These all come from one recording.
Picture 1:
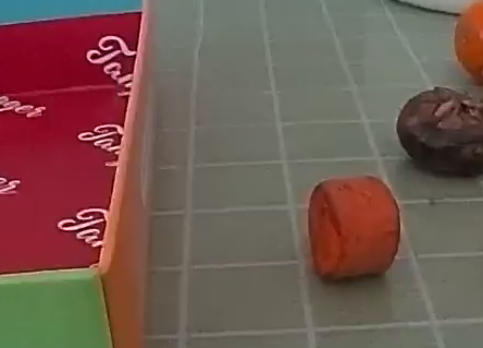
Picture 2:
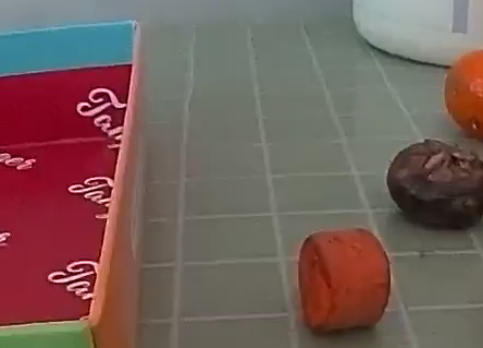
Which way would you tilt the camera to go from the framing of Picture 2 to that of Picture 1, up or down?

Down

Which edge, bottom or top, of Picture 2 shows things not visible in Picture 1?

Top

